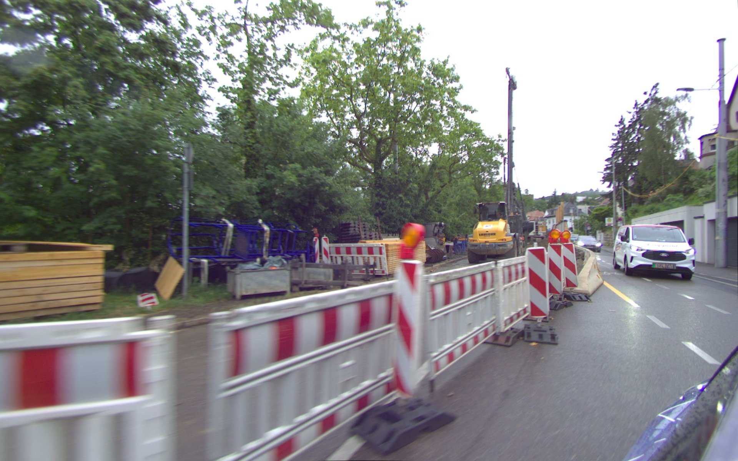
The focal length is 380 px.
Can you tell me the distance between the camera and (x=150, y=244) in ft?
30.0

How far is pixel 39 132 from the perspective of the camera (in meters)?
10.2

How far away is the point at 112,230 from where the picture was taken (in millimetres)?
9779

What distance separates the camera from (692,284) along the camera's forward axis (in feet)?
37.6

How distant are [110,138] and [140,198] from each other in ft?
4.90

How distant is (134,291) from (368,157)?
55.2 ft

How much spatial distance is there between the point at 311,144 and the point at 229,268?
4.38 meters

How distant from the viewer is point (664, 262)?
43.4ft

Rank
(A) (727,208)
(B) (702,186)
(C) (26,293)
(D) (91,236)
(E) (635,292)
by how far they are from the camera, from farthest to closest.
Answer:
(B) (702,186) > (A) (727,208) > (E) (635,292) > (D) (91,236) > (C) (26,293)

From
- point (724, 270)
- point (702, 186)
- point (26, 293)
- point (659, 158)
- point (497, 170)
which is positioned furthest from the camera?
point (497, 170)

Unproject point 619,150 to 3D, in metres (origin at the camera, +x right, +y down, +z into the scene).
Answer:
(37.73, -10.81, 56.27)

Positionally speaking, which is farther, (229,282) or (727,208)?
(727,208)

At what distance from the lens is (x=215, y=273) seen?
31.9 feet

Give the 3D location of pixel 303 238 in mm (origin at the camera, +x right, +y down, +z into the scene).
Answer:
(-2053, 400, 12989)

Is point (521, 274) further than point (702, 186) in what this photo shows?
No

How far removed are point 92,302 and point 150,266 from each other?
2.30 metres

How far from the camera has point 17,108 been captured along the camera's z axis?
8144 millimetres

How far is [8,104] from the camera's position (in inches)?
341

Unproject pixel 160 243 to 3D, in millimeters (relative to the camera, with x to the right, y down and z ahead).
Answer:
(-4847, 392, 9078)

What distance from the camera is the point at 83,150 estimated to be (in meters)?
7.60

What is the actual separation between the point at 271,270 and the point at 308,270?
111 centimetres

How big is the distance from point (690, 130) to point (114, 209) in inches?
1978

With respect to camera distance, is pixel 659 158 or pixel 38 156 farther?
pixel 659 158
